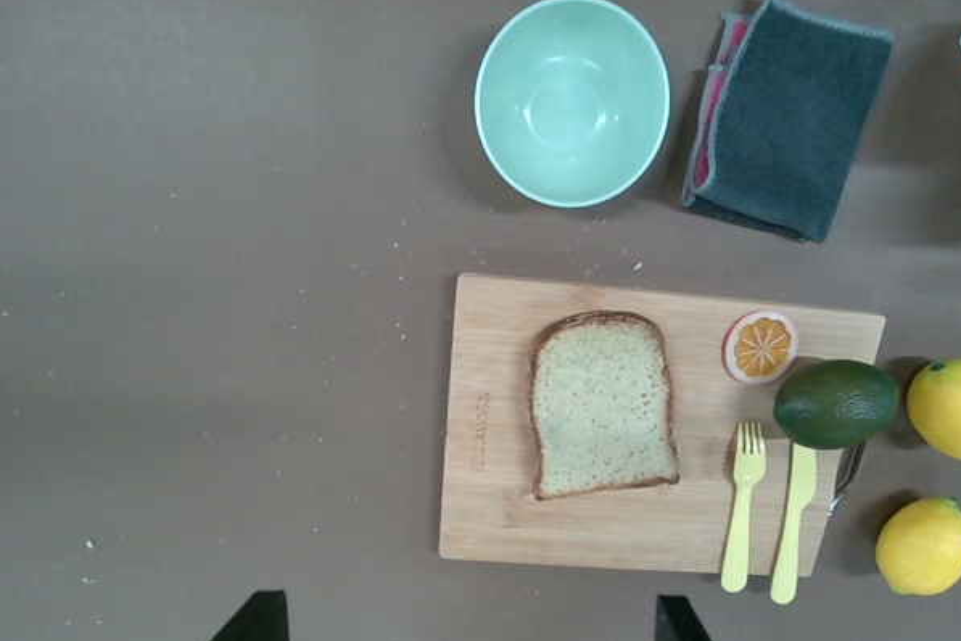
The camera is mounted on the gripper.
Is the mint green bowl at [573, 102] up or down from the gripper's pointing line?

up

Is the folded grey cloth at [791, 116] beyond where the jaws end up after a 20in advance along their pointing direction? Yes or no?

No

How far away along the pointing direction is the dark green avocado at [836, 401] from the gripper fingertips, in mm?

268

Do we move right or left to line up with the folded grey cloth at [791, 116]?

right

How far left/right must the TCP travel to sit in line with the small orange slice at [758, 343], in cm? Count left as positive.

-19.5

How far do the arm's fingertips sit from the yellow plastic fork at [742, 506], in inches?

16.0

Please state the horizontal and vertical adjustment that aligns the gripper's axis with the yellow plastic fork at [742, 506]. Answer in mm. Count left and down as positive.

[-200, 84]

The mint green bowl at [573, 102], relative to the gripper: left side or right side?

right

